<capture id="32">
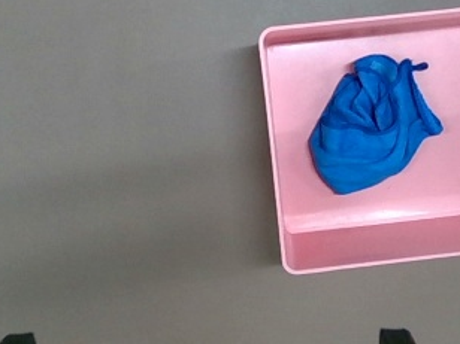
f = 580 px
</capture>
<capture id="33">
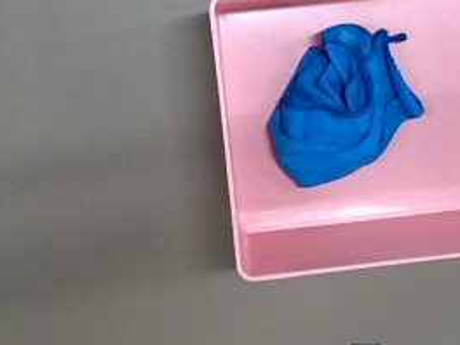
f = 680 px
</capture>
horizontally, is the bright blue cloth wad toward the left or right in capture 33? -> Right
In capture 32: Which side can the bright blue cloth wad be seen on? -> Right
